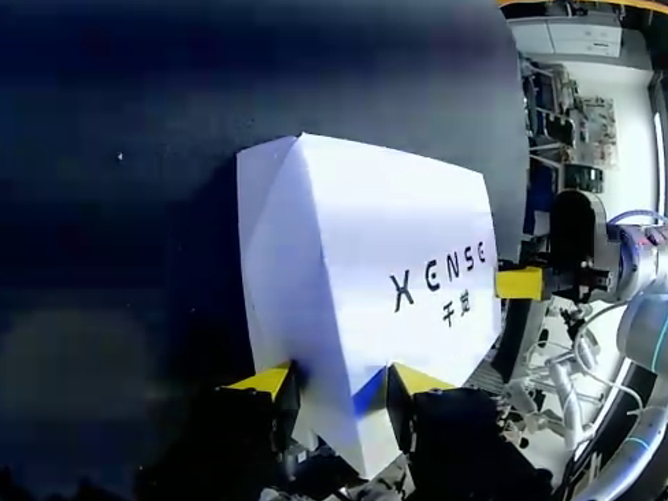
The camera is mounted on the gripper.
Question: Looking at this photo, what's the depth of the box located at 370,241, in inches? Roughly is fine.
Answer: 4 inches

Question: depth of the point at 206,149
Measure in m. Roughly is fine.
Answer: 0.11 meters

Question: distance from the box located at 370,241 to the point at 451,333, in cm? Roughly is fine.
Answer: 8 centimeters

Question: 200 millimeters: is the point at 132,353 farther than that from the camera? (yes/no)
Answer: No

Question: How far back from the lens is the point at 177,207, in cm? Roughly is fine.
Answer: 10 centimeters

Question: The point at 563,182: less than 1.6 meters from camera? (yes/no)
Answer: No

